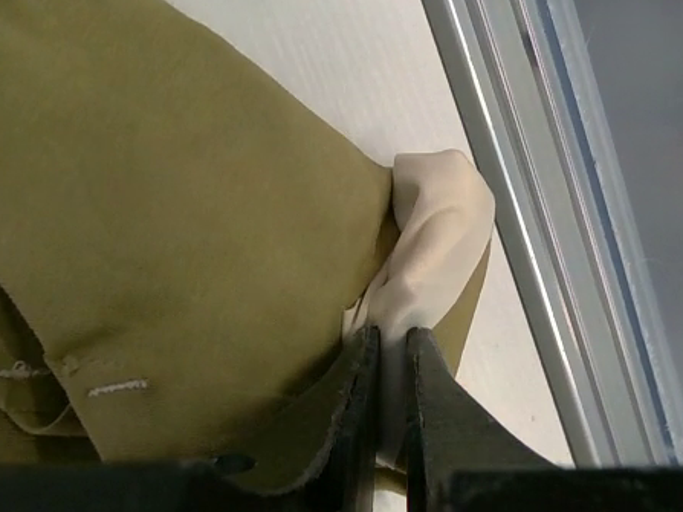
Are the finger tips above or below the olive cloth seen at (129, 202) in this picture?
Below.
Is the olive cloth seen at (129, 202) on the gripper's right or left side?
Left.
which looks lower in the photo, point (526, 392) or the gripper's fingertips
Point (526, 392).
